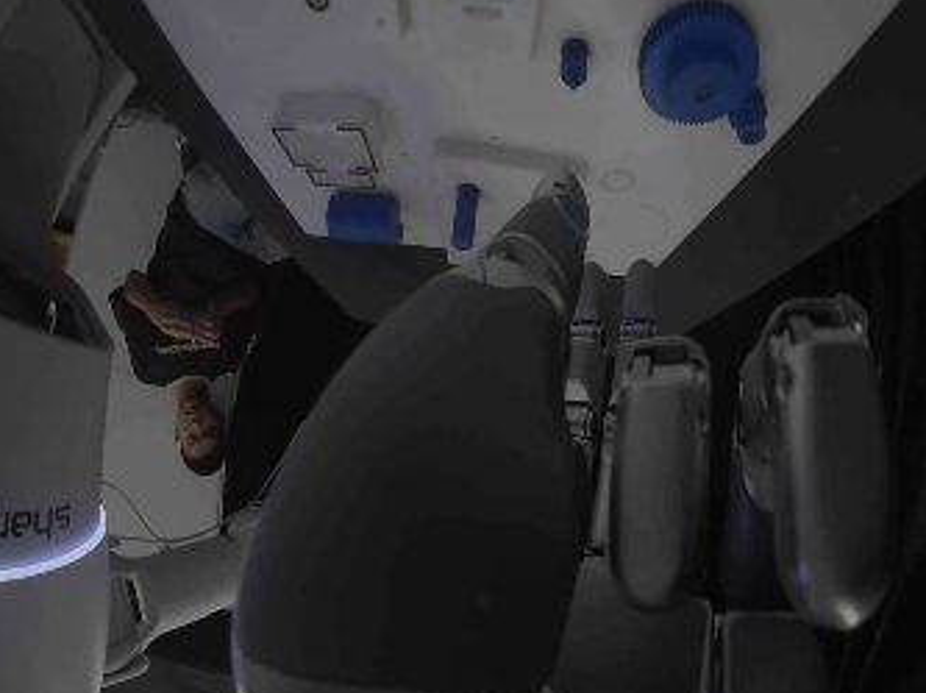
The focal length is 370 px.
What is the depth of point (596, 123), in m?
0.207
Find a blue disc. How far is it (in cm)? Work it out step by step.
Location: (696, 65)
Opposite edges: (699, 4), (699, 123)
Size in the image = 123 − 4 = 119 px
Physical size ≈ 4.8 cm
Distance = focal length × physical size ÷ size in the image = 370 × 4.8 ÷ 119 = 14.9 cm
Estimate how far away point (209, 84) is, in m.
0.184
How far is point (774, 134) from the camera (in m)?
0.181
